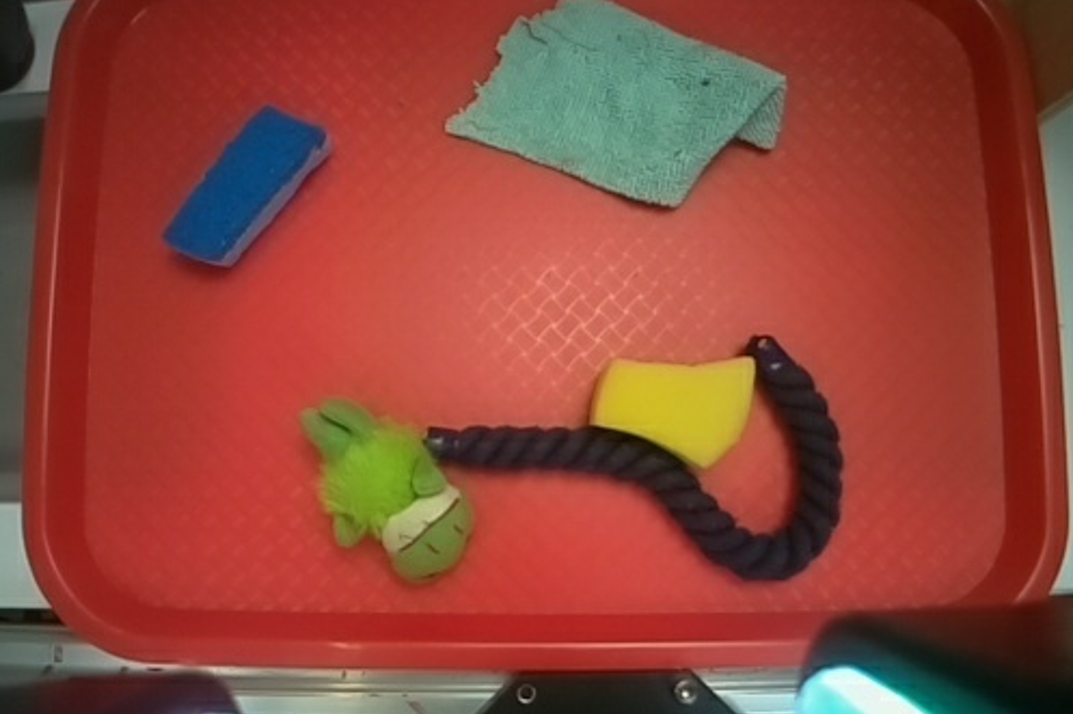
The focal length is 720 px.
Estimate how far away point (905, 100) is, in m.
0.296
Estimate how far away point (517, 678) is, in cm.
26.6
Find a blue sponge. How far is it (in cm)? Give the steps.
Location: (249, 184)
Edges: (188, 257), (301, 121)
Size in the image = sqrt((301 - 188)^2 + (257 - 121)^2) = 177 px
Actual size: about 6.8 cm
Depth = focal length * actual size / size in the image = 720 * 6.8 / 177 = 27.7 cm
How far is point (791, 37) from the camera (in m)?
0.297
